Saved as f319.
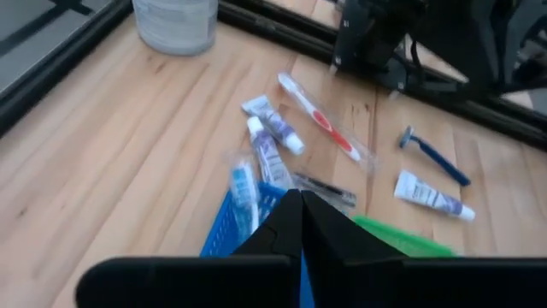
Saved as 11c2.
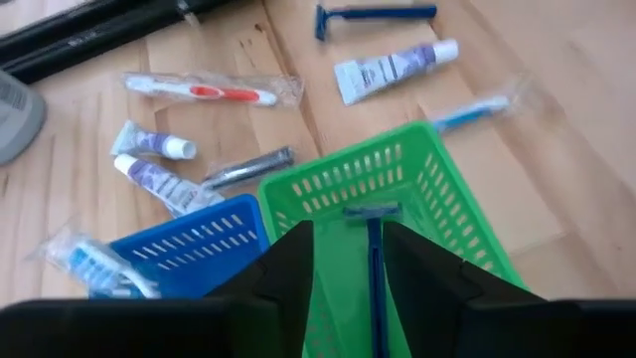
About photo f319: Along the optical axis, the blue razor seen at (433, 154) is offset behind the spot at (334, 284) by 32 cm.
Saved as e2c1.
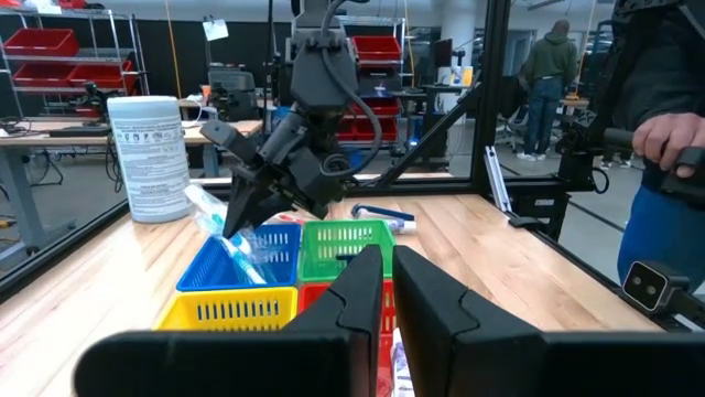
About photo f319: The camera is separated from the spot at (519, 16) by 19 cm.
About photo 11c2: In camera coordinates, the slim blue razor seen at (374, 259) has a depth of 22 cm.
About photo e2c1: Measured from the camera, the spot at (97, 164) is 426 cm away.
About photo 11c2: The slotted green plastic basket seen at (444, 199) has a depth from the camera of 19 cm.
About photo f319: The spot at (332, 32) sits 46 cm from the camera.
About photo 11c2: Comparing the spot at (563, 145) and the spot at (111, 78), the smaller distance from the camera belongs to the spot at (563, 145).
